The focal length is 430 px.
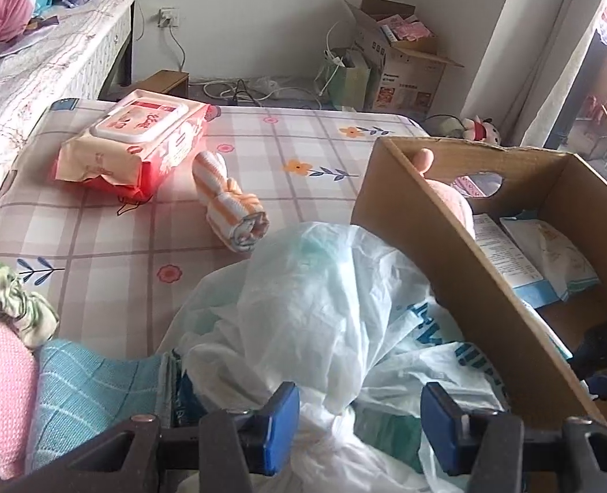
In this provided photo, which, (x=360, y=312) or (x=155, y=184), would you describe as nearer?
(x=360, y=312)

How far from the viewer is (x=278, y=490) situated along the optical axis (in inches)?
6.89

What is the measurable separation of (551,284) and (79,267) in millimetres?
459

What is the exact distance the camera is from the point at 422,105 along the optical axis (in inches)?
71.34

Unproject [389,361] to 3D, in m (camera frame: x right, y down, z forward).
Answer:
(0.041, 0.056, 0.202)

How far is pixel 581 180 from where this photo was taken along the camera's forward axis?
17.10 inches

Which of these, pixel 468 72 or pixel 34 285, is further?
pixel 468 72

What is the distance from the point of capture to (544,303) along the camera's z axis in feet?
1.230

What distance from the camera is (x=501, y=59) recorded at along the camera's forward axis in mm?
1472

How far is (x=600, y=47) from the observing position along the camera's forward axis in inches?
57.55

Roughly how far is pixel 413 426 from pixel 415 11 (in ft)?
6.907

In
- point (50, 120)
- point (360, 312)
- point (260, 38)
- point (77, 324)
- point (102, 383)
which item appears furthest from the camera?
point (260, 38)

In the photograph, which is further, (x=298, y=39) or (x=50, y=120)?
(x=298, y=39)

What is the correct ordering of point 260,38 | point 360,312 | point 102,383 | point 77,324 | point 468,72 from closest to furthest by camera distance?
point 360,312 → point 102,383 → point 77,324 → point 468,72 → point 260,38

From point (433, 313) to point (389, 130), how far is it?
465 millimetres

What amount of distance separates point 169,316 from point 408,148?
24.2 centimetres

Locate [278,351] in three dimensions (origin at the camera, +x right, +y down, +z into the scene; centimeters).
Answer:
(-1.2, 5.0, 20.2)

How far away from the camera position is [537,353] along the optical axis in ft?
0.692

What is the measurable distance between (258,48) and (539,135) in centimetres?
130.0

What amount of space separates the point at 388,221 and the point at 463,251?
0.091 m

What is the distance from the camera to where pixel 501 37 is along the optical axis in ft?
4.608

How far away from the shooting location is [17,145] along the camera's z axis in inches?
16.98

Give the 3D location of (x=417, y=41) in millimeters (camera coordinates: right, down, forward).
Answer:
(436, -854, 1586)
